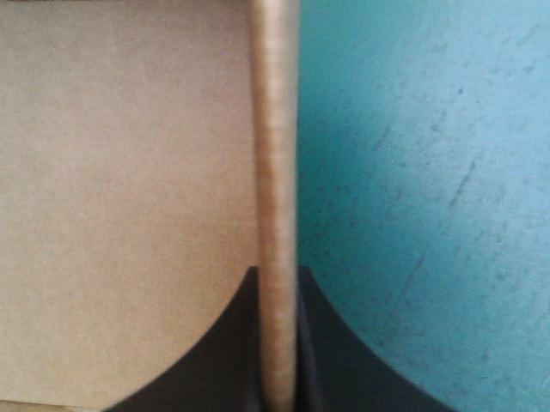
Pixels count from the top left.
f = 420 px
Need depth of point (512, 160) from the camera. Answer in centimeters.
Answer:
21.7 cm
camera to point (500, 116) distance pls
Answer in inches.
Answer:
8.6 in
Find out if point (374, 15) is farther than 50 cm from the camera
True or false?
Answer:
False
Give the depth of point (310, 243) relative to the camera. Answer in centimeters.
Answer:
24.6 cm
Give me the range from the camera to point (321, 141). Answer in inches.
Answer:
9.7 in
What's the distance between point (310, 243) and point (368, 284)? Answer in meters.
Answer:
0.039 m
